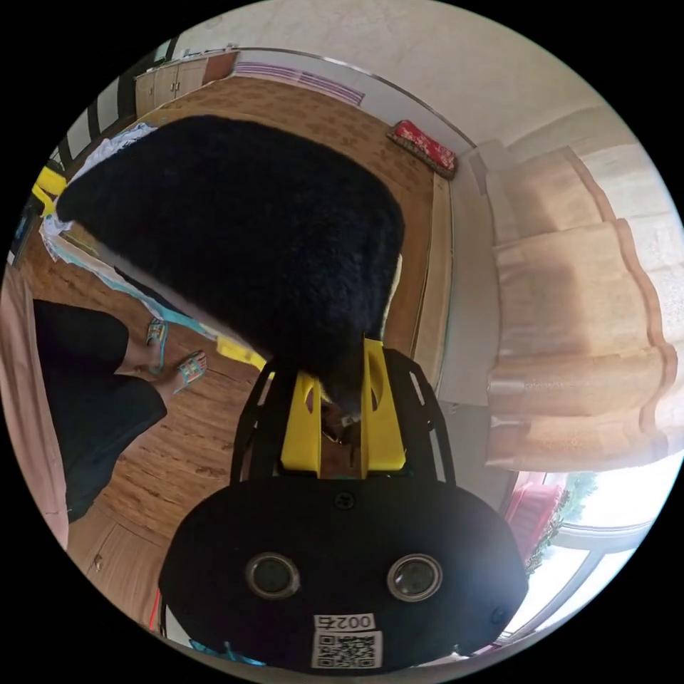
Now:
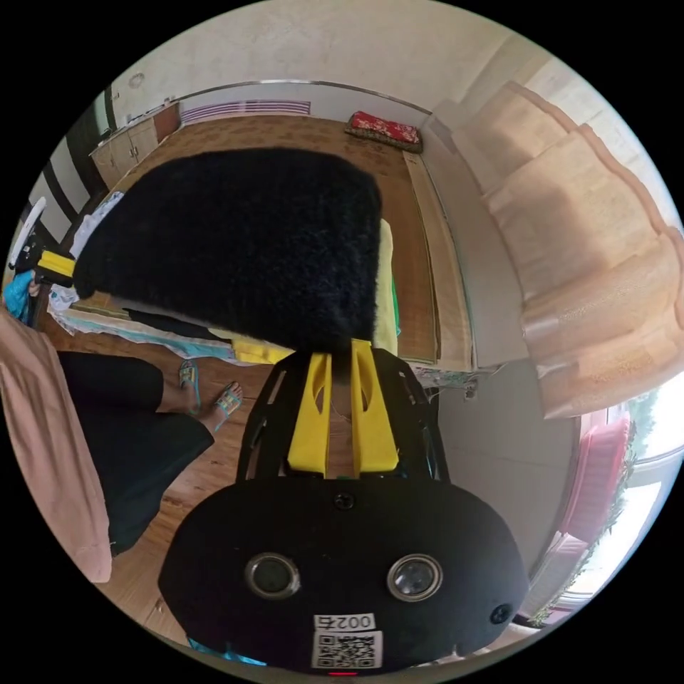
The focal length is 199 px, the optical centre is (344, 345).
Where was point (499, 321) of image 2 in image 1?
[469, 366]
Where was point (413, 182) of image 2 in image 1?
[433, 208]
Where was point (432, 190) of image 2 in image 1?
[448, 221]
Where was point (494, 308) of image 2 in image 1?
[468, 353]
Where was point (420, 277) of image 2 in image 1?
[410, 303]
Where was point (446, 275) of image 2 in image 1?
[434, 307]
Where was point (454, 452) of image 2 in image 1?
hidden
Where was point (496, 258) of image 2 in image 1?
[485, 309]
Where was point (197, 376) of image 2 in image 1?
[165, 335]
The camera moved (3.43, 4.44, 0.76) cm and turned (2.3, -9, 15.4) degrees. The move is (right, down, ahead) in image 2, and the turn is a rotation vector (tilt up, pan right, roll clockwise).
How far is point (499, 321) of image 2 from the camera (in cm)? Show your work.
Match in image 1: (469, 366)
Lens distortion: too large to triangulate
Estimated depth ≈ 55.0 cm
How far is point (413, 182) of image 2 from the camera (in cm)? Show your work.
Match in image 1: (433, 208)
Lens distortion: too large to triangulate
Estimated depth ≈ 86.6 cm
